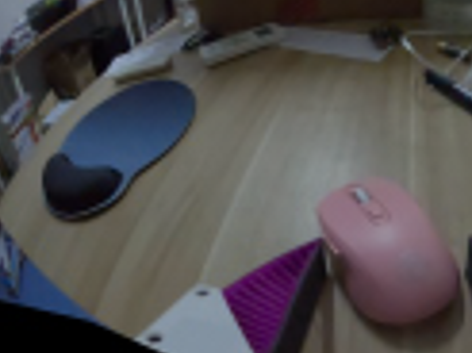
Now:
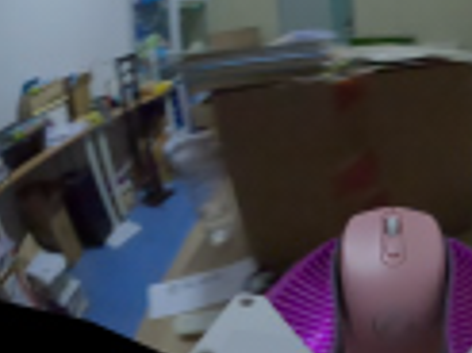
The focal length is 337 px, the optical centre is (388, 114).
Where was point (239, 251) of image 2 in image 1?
[199, 26]
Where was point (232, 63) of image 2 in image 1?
out of view
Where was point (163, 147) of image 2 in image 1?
hidden
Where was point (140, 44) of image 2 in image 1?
out of view
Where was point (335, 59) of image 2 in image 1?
out of view
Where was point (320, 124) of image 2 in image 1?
out of view
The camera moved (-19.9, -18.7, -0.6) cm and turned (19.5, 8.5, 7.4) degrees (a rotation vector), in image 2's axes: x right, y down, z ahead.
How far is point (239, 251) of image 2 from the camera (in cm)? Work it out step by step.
Match in image 1: (199, 26)
Lens distortion: too large to triangulate
Depth ≈ 55.7 cm
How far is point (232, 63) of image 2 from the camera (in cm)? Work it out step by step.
Match in image 1: out of view, so can't triangulate
Depth ≈ 46.2 cm
